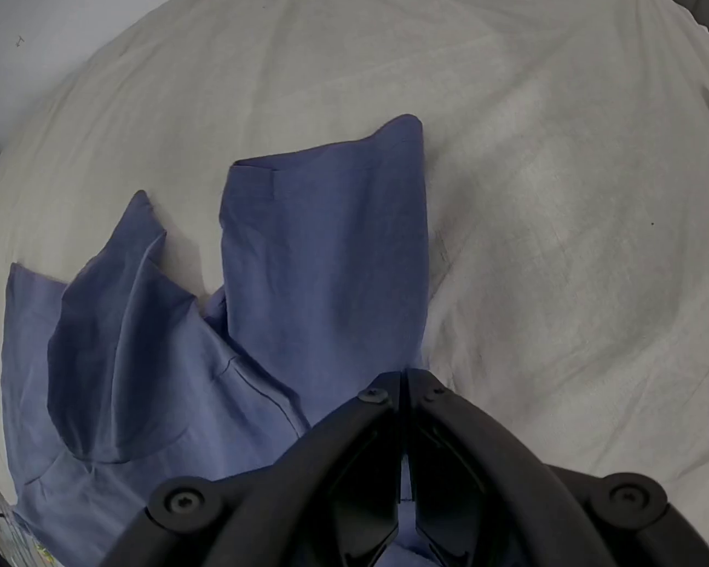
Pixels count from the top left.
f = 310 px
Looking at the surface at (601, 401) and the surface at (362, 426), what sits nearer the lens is the surface at (362, 426).
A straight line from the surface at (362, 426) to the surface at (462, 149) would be 16 centimetres long.
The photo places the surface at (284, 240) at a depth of 17 centimetres.
